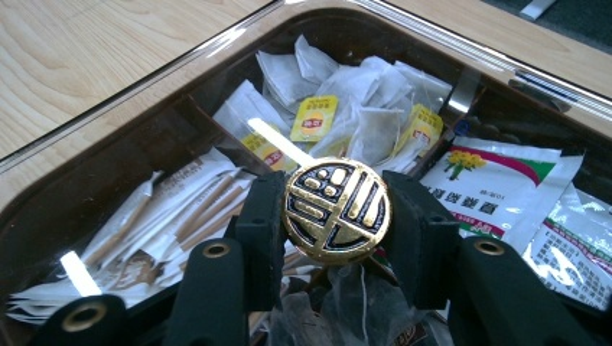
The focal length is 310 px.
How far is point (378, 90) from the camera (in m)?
0.194
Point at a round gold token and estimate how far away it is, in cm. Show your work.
Pixel: (337, 205)
Edge pixels: (337, 159), (337, 263)
Size in pixels = 263 - 159 = 104 px
Actual size ≈ 3.1 cm
Distance = focal length × actual size / size in pixels = 310 × 3.1 / 104 = 9.2 cm
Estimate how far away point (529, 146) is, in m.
0.180
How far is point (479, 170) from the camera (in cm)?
17.5
